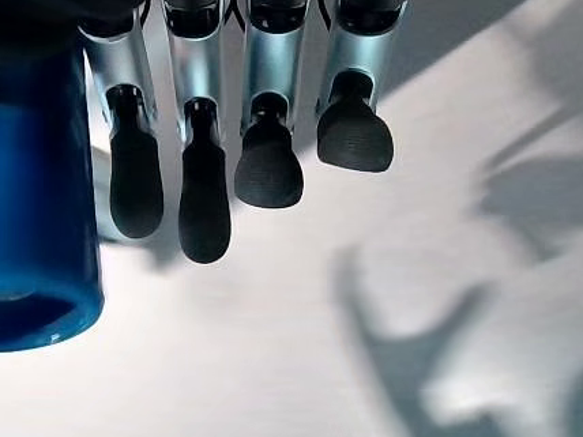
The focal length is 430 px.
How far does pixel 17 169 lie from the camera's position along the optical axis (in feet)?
0.20

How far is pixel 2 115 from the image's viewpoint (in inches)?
2.46

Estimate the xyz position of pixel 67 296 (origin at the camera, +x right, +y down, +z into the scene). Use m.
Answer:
(-0.033, 0.011, 0.058)

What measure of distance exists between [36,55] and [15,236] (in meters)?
0.03

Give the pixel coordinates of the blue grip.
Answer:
(8, 221)

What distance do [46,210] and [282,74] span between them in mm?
98

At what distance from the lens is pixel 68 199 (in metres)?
0.06

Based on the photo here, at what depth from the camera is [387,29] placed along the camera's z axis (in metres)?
0.12

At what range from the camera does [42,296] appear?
62 millimetres

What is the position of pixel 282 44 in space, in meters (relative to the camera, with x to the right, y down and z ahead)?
(-0.003, -0.050, 0.125)

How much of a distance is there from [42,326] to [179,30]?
0.10m

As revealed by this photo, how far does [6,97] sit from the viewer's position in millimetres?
64

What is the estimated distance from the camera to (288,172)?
0.422 ft

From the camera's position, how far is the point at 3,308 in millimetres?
59

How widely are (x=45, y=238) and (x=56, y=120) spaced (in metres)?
0.02
